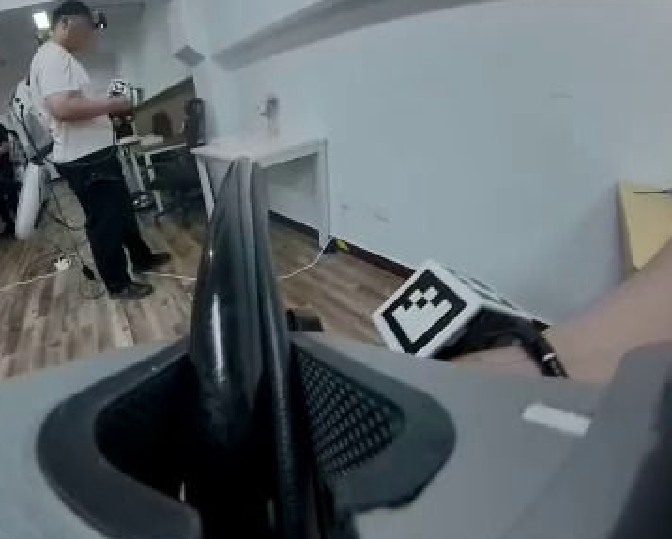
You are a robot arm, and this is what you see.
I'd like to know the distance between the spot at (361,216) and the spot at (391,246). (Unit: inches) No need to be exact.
~10 in
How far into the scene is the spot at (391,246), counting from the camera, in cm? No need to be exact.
~173 cm
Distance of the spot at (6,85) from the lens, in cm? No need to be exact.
~208 cm
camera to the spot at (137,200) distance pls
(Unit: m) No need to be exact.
~2.71 m
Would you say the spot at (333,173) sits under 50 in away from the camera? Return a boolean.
false
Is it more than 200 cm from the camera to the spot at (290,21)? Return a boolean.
false
